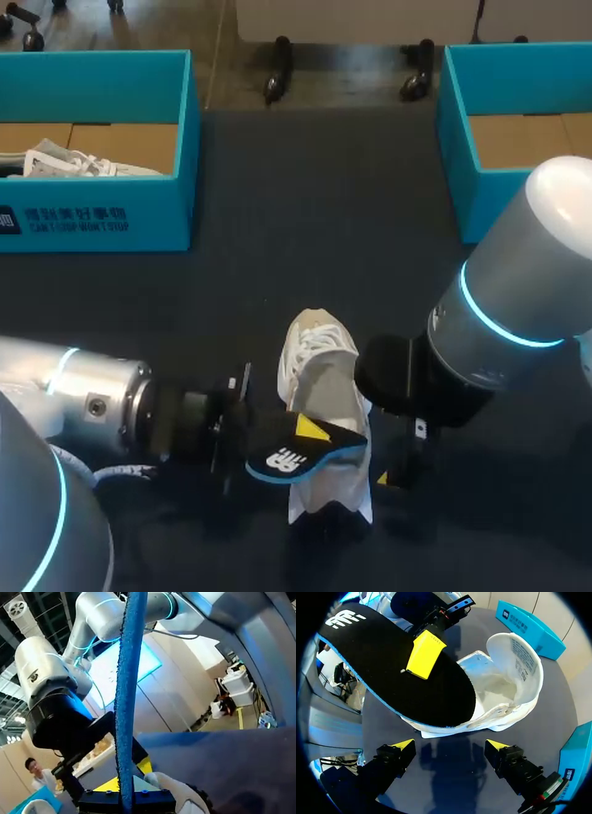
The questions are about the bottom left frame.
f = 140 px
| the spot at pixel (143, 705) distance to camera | 2.217m |
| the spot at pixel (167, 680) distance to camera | 2.407m |
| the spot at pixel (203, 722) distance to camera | 2.425m |
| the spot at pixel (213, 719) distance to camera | 2.253m |
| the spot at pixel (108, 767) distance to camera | 0.689m |
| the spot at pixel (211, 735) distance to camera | 0.353m |
